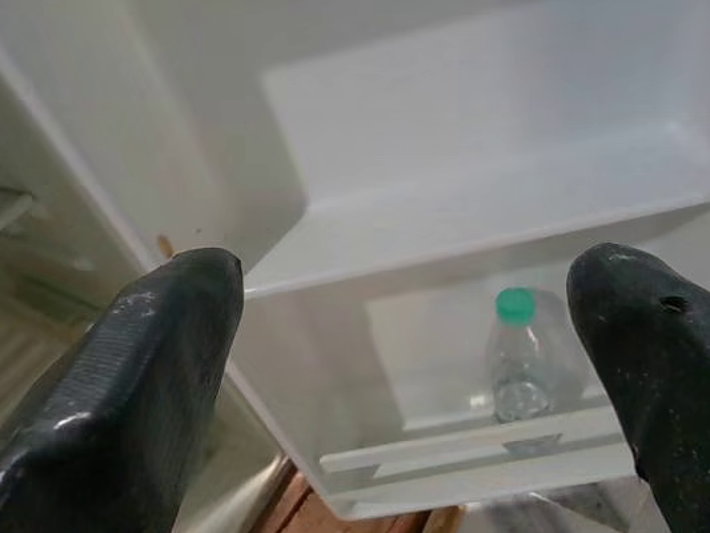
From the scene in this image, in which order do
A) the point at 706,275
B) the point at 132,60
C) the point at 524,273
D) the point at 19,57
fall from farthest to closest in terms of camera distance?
the point at 524,273, the point at 706,275, the point at 132,60, the point at 19,57

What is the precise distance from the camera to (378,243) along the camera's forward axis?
0.374m

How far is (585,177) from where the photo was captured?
1.162 ft

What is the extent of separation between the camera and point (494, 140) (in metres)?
0.365

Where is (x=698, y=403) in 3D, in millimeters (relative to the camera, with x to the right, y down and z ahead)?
(43, 17, 65)

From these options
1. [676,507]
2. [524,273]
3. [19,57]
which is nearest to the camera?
[676,507]

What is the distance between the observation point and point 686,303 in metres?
0.072

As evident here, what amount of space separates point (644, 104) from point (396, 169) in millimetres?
169

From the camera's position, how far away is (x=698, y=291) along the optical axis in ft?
0.243

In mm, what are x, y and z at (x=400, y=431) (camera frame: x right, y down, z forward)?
(52, 187, 619)

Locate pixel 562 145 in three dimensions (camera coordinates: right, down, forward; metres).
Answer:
(0.144, -0.083, 0.365)

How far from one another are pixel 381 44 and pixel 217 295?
0.274 metres

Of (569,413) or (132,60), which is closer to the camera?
(132,60)

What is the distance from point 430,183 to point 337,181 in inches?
2.67

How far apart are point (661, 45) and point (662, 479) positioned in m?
0.323

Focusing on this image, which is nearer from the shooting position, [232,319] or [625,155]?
[232,319]

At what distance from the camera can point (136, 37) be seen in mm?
306

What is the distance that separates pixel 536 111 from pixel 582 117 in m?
0.033

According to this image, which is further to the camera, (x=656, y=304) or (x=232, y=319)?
(x=232, y=319)

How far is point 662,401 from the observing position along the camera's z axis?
0.072 meters

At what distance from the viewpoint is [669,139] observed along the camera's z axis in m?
0.342

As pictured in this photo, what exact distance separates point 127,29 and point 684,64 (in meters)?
0.327

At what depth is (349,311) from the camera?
0.500 metres
